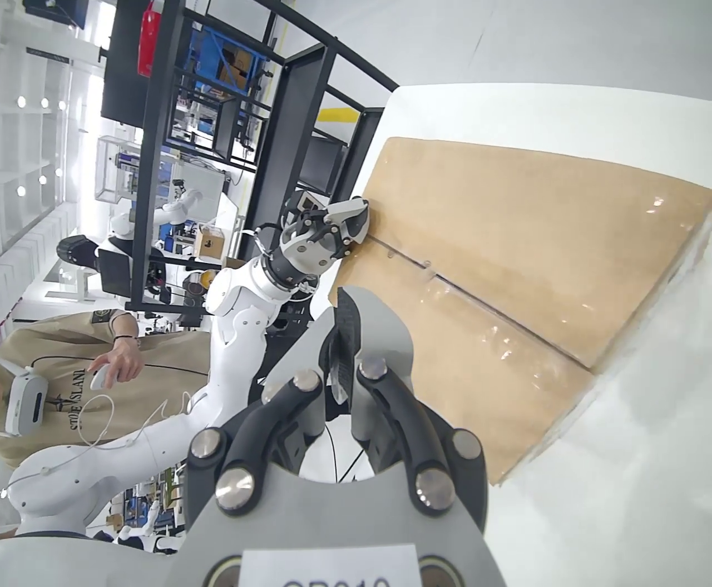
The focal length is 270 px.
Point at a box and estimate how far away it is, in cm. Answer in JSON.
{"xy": [211, 239], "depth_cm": 164.3}
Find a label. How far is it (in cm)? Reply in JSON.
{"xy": [369, 565], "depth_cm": 4.5}
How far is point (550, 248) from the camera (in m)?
0.183
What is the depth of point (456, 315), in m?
0.234
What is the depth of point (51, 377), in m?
0.624
